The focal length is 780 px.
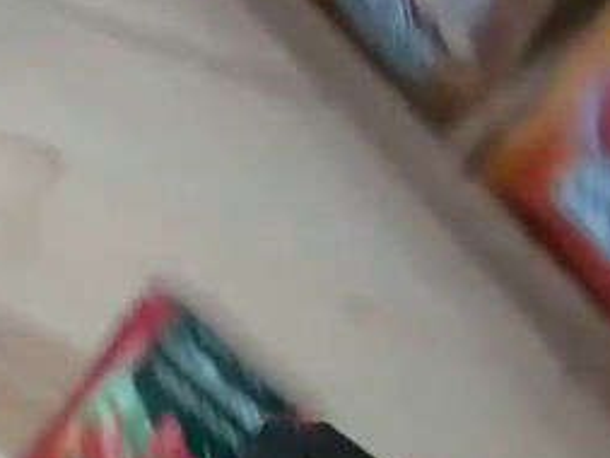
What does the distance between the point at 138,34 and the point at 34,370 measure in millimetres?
104

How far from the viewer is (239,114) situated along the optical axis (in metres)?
0.221

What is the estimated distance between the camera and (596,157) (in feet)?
0.490

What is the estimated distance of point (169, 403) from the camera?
0.663 feet

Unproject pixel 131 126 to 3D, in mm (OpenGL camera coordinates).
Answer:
(-51, 30, -230)

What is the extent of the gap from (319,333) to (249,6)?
0.095 m

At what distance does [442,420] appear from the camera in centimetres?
18.8

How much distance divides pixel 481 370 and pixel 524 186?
0.053m

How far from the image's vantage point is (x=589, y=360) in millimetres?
183

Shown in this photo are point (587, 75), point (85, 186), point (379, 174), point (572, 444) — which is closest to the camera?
point (587, 75)

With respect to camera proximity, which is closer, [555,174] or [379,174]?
[555,174]

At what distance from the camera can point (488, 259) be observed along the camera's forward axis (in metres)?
0.194

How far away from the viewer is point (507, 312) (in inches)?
7.49

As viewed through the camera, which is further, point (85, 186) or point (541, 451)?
point (85, 186)

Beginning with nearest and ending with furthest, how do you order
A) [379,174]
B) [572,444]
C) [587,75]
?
[587,75]
[572,444]
[379,174]

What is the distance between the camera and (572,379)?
0.183m

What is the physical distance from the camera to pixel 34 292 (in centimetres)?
22.7

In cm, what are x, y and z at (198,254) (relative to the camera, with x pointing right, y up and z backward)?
(-3.0, -0.7, -21.5)

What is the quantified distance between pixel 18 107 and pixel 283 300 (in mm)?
109

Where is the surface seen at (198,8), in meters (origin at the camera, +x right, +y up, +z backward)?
(-0.031, 0.063, -0.232)

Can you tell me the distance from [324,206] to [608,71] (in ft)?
0.261

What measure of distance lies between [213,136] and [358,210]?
0.156 feet

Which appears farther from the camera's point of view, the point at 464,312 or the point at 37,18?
the point at 37,18
